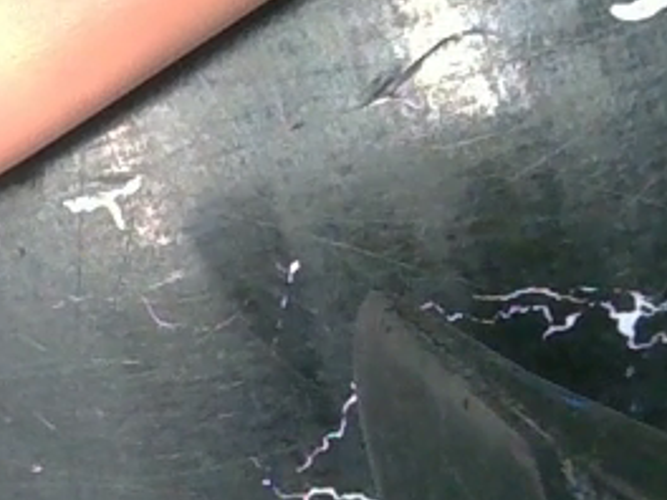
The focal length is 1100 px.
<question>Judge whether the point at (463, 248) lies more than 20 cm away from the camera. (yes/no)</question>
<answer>no</answer>
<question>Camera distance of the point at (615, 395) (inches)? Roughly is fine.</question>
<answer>7 in</answer>
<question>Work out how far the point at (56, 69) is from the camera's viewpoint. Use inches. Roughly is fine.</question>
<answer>7 in</answer>
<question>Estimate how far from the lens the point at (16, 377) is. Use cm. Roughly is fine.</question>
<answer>20 cm</answer>
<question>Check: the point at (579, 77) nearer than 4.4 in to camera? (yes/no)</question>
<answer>no</answer>
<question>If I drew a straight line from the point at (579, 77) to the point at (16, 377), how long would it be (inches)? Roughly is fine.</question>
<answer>4 in</answer>
